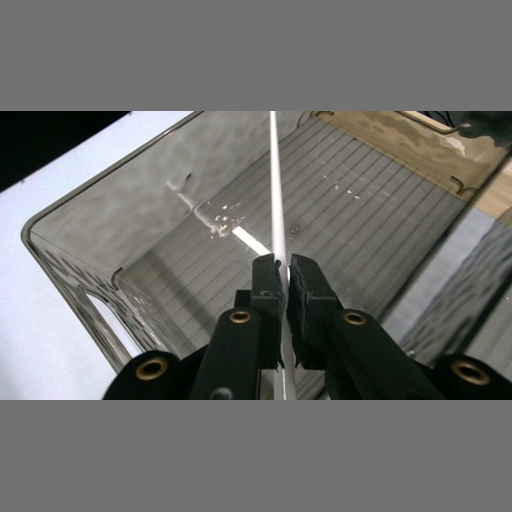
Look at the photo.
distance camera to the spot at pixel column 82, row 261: 16.9 centimetres
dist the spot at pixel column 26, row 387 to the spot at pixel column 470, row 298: 30.6 centimetres
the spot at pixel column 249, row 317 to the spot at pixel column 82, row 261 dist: 15.0 centimetres
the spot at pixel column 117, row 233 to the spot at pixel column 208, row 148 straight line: 8.7 centimetres
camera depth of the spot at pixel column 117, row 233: 17.9 centimetres
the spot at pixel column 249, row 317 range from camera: 6.8 centimetres
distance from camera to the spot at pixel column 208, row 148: 19.1 centimetres
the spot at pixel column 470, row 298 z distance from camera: 17.6 centimetres
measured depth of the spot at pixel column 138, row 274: 20.2 centimetres
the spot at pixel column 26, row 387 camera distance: 17.7 centimetres
